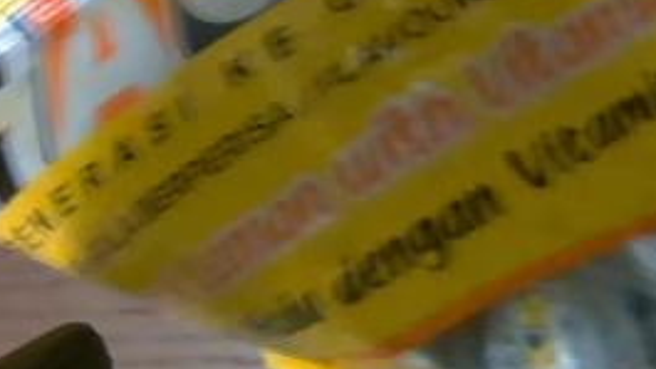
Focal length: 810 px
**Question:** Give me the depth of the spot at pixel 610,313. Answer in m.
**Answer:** Approx. 0.083 metres.

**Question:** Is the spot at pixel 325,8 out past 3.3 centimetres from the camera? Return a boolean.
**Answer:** True

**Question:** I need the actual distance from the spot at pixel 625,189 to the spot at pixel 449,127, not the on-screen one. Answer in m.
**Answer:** Approx. 0.019 metres.

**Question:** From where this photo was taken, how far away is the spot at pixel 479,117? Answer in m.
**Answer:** Approx. 0.077 metres.

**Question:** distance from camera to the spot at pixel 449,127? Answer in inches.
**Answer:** Approx. 3.1 inches.

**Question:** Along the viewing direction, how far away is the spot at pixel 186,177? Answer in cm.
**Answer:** Approx. 8.6 centimetres.

